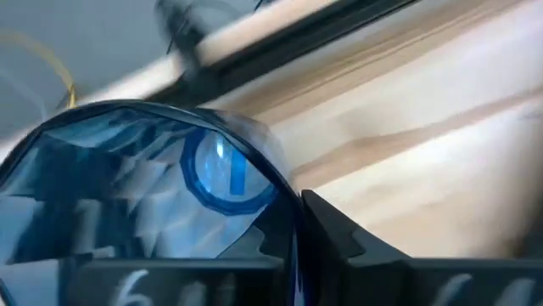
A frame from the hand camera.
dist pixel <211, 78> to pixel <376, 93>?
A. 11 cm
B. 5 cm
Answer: A. 11 cm
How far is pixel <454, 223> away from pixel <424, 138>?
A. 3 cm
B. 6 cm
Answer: B. 6 cm
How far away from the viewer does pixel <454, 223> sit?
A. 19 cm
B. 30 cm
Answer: A. 19 cm
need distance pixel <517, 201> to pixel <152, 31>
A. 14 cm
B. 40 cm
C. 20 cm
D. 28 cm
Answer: D. 28 cm
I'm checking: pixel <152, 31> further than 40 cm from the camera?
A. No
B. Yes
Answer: A. No
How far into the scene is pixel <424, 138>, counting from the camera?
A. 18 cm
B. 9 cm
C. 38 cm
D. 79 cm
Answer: A. 18 cm
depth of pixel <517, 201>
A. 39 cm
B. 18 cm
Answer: B. 18 cm
